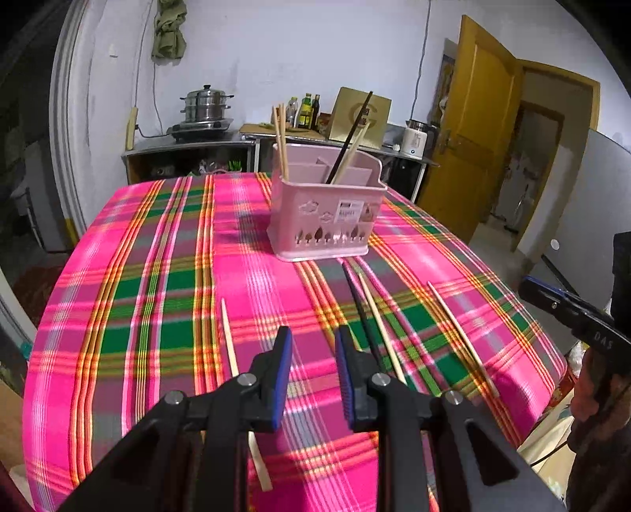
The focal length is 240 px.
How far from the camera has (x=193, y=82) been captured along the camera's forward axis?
1062 millimetres

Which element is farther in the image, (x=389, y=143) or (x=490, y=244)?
(x=490, y=244)

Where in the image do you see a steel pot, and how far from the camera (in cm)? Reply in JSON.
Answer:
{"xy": [205, 104], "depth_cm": 97.1}

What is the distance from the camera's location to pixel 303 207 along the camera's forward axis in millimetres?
287

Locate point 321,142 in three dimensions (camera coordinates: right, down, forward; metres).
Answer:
(0.048, -0.643, 1.098)

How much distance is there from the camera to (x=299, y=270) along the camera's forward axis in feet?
1.029

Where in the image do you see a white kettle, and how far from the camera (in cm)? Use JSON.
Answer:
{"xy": [414, 138], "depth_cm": 117.9}

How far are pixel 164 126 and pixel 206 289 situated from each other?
1617mm

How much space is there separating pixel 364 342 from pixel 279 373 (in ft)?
0.571

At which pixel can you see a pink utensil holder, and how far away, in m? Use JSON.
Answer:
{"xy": [325, 215], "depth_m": 0.304}

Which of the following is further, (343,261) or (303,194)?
(343,261)

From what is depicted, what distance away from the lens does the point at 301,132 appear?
46.79 inches

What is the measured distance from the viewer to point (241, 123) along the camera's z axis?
133.9cm

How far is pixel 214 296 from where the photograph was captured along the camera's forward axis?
0.843 ft

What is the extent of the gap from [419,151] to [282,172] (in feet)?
4.329

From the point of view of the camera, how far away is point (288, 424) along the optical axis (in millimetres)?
165

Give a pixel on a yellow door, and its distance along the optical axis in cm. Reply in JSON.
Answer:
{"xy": [473, 130], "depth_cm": 123.4}

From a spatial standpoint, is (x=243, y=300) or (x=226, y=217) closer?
(x=243, y=300)

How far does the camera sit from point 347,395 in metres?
0.076

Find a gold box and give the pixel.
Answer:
(361, 114)

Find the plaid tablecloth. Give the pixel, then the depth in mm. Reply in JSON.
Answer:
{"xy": [158, 295], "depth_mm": 241}

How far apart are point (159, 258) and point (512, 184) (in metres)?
4.223

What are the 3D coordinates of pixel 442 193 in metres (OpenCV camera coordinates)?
(0.953, -0.564, 1.529)
